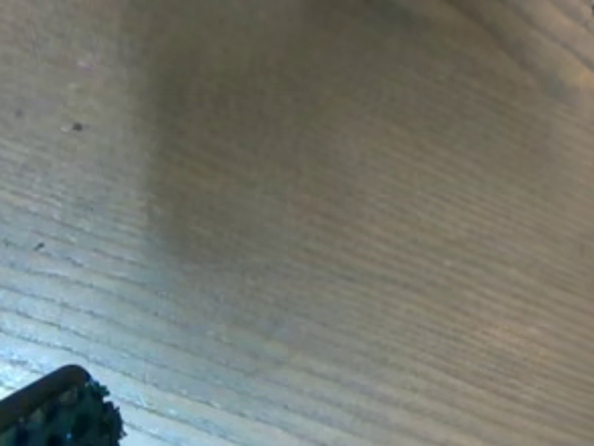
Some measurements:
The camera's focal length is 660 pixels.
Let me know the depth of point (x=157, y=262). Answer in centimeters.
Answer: From where the picture was taken, point (x=157, y=262) is about 23.9 cm away.
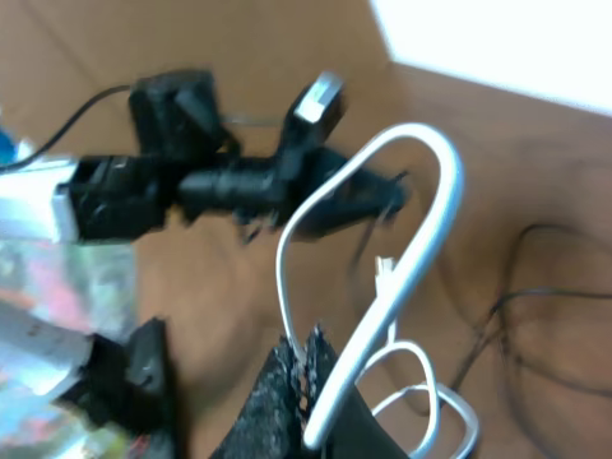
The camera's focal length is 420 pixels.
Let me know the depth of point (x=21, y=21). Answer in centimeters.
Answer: From where the picture was taken, point (x=21, y=21) is about 74.4 cm away.
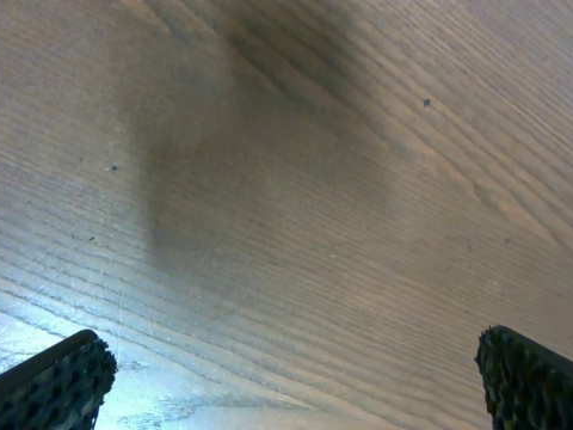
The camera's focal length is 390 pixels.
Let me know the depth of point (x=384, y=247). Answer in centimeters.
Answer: From where the picture was taken, point (x=384, y=247) is about 26.9 cm away.
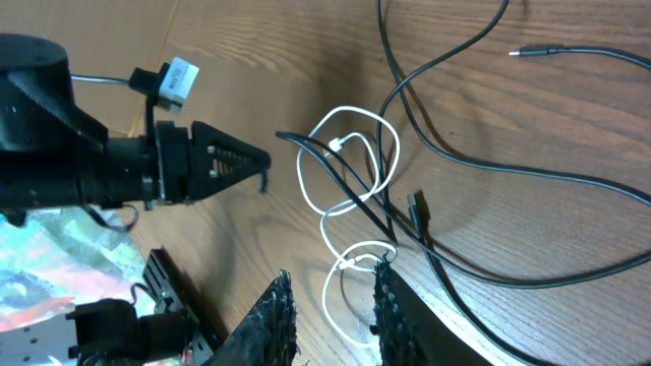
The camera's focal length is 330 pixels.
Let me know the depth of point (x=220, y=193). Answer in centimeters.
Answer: From where the picture was taken, point (x=220, y=193) is about 53.8 cm away.
